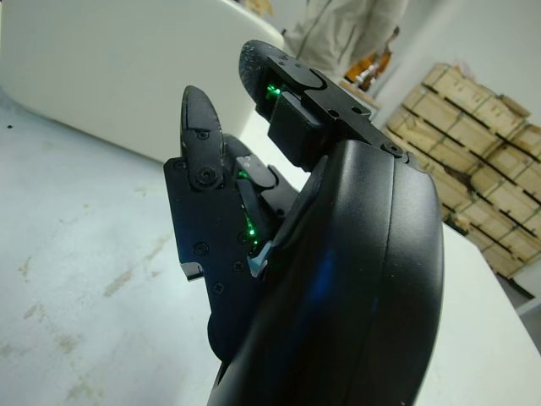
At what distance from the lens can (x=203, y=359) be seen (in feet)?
0.503

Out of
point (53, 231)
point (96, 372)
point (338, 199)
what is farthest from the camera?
point (53, 231)

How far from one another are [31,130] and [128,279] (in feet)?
0.514

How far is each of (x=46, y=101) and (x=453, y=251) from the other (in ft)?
1.961

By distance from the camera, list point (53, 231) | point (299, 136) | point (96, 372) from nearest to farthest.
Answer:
point (299, 136)
point (96, 372)
point (53, 231)

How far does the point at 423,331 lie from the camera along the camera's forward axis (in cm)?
4.9

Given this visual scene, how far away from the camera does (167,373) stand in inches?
5.50

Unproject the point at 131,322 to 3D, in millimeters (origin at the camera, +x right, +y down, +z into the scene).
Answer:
(-77, 73, 148)

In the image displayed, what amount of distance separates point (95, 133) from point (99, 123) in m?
0.011

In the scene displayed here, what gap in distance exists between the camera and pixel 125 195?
0.207m

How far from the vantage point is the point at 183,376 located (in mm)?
142

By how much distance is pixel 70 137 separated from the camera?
0.221 meters

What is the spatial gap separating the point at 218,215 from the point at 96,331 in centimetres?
11.9

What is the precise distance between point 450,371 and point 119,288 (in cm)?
30.3

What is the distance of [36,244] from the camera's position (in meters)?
0.153

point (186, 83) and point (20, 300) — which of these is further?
point (186, 83)

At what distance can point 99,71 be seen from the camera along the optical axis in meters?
0.196

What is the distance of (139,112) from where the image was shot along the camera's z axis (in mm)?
219

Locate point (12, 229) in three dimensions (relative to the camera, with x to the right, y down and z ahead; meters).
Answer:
(-0.152, 0.019, 0.151)

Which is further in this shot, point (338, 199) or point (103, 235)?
point (103, 235)

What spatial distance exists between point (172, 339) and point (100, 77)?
20.0cm

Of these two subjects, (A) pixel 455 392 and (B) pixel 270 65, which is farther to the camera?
(A) pixel 455 392

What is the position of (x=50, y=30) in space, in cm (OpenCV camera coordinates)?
(-15.0, -11.9, 17.4)
